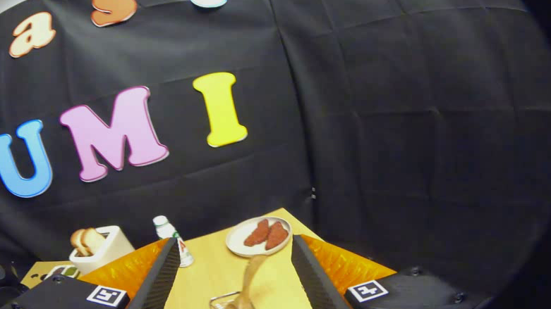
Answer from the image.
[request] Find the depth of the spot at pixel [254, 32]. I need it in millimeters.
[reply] 903 millimeters
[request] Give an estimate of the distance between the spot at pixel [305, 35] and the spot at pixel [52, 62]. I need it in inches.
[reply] 42.9 inches
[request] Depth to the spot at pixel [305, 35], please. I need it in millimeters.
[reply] 887 millimeters
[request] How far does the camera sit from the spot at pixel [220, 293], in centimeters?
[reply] 44.5 centimeters
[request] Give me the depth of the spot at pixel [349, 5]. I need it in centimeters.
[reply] 68.7 centimeters
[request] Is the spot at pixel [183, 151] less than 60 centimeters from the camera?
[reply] no
